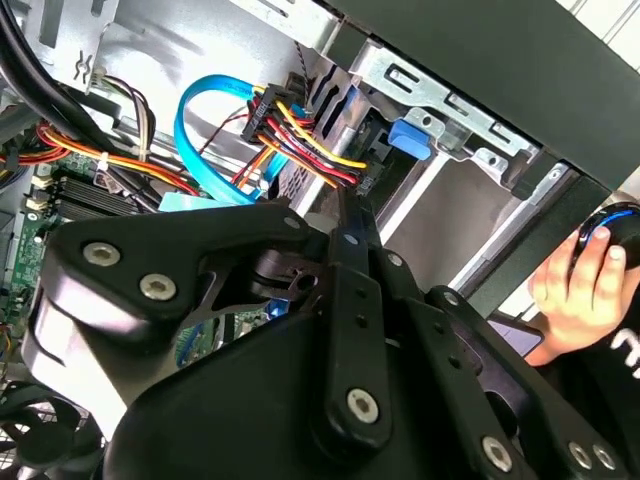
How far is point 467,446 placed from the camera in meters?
0.065

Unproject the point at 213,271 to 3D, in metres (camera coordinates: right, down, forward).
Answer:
(-0.026, 0.008, 0.096)

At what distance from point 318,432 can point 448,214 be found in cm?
20.2

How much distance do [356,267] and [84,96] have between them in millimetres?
258

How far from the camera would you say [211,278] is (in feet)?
0.319

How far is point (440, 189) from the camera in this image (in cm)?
26.0

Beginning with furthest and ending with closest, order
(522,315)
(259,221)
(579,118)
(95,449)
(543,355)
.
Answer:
(543,355) → (522,315) → (95,449) → (579,118) → (259,221)

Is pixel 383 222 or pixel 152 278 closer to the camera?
pixel 152 278

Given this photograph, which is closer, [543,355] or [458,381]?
[458,381]

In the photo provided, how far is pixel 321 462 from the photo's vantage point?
2.38 inches

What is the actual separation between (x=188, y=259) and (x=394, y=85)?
0.091 m

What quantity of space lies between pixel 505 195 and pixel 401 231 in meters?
0.100

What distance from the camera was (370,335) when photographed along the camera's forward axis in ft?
0.265

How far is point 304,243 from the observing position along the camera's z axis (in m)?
0.113

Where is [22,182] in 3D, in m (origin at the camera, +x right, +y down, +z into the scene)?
(-0.225, -0.042, 0.297)

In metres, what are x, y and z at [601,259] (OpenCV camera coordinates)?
(0.263, 0.020, 0.365)

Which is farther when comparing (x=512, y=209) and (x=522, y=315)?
(x=522, y=315)

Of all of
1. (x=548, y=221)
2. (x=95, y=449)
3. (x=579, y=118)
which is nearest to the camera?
(x=579, y=118)

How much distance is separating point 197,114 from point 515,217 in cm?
23.0

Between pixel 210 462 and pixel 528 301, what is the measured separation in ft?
1.556

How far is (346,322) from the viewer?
81 millimetres

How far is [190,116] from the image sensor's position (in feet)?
0.962

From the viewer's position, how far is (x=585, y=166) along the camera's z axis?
15.2 cm
